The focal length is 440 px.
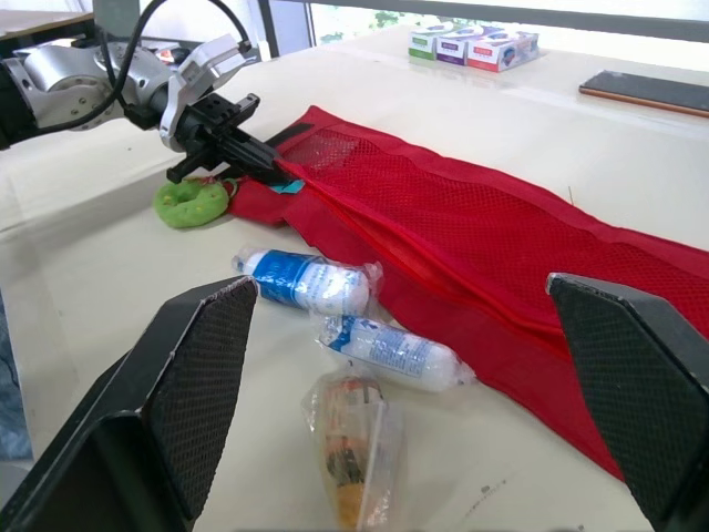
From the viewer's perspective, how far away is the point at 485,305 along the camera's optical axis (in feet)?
0.844

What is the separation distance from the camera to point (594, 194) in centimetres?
34.2

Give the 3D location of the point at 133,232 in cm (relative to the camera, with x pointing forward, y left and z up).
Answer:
(37.7, 19.8, 2.5)

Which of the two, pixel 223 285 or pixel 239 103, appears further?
pixel 239 103

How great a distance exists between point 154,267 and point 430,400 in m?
0.236

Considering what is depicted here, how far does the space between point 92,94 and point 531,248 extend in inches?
14.63

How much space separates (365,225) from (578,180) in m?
0.188

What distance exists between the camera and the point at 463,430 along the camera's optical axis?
0.208m

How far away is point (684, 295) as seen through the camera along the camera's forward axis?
9.67 inches

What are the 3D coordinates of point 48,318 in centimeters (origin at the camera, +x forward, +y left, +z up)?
(30.3, 22.2, -4.2)

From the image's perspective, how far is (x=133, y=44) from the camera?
337 mm

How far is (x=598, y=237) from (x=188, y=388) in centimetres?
29.6

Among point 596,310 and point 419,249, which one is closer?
point 596,310

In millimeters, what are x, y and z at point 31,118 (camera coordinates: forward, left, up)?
(334, 257, 111)

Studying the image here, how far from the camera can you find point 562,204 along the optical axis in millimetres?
325

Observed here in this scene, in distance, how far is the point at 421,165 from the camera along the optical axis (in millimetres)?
390

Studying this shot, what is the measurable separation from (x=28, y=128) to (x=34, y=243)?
10.5cm

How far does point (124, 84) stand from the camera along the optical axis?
0.367 meters

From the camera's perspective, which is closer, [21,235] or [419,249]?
[419,249]

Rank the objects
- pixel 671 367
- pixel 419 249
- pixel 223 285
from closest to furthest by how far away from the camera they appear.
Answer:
1. pixel 671 367
2. pixel 223 285
3. pixel 419 249

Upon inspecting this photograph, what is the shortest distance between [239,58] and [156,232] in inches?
6.44

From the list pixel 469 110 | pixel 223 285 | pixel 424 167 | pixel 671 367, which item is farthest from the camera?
pixel 469 110

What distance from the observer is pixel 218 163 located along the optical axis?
40.5cm
